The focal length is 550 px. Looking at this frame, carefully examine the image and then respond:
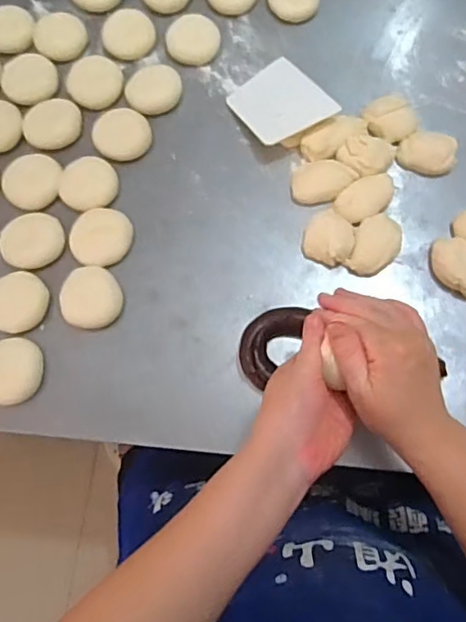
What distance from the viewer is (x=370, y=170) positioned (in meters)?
0.62

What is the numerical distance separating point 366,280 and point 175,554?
348mm

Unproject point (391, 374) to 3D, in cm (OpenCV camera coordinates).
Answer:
(12.2, 4.7, 41.2)

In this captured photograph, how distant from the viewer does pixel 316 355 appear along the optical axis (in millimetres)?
439

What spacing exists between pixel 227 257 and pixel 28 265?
216mm

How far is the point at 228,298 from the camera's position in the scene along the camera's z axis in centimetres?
61.8

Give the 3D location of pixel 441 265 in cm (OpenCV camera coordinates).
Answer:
(23.0, -5.2, 58.1)

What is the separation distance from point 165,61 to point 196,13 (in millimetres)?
73

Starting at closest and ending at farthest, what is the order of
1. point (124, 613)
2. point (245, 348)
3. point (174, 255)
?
1. point (124, 613)
2. point (245, 348)
3. point (174, 255)

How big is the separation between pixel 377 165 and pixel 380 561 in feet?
1.35

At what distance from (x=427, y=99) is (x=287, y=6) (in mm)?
219

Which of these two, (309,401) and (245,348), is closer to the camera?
(309,401)

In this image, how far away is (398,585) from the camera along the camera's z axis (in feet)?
1.46

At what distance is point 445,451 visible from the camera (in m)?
0.41

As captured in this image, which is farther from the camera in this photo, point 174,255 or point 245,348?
point 174,255

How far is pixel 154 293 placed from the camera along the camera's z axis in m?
0.63

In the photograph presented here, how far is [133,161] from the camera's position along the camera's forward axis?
25.95 inches

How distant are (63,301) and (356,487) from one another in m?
0.43

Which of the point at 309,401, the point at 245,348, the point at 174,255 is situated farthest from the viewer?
the point at 174,255

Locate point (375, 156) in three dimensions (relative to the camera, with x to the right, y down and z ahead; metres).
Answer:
(0.168, -0.181, 0.619)

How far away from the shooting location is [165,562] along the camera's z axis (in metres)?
0.39

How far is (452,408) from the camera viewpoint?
1.874ft

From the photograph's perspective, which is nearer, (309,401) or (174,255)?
(309,401)
